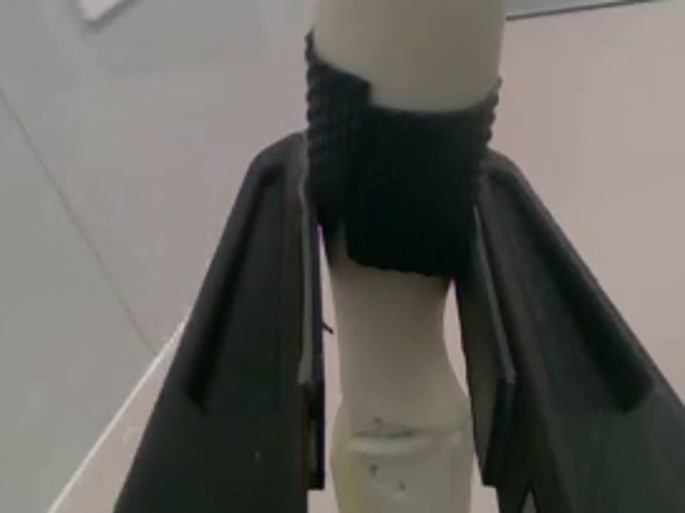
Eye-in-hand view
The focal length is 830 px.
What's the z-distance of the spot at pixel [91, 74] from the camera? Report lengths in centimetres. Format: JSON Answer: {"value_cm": 61.1}
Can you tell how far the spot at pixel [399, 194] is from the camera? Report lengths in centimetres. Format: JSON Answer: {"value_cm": 9.1}
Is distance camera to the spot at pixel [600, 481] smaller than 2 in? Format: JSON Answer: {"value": false}
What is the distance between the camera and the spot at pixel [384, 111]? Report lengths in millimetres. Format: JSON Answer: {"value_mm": 85}
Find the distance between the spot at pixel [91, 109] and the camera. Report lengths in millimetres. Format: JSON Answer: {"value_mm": 613}
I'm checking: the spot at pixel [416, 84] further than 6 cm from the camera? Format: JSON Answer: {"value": true}
